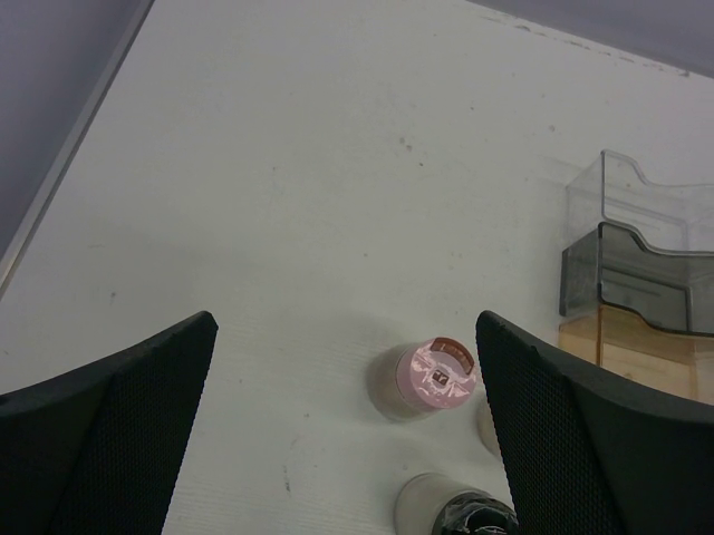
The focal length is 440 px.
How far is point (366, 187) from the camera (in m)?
0.439
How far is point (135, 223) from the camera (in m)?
0.388
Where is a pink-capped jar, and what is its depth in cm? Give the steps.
Position in the image: (427, 378)
Edges: (414, 345), (430, 413)
Size in the image = √((430 - 414)² + (413 - 345)²) = 70 px
Real size ≈ 4.6 cm
Distance = focal length × real size / size in the image = 440 × 4.6 / 70 = 28.9 cm
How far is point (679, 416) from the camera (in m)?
0.062
